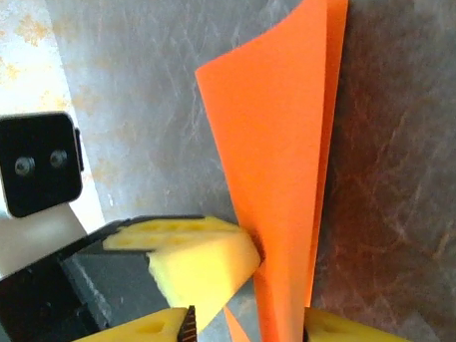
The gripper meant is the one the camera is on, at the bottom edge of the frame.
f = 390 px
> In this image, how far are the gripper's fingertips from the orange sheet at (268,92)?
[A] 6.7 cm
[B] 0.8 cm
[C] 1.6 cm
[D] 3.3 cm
A
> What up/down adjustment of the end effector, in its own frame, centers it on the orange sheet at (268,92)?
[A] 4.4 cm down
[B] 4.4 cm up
B
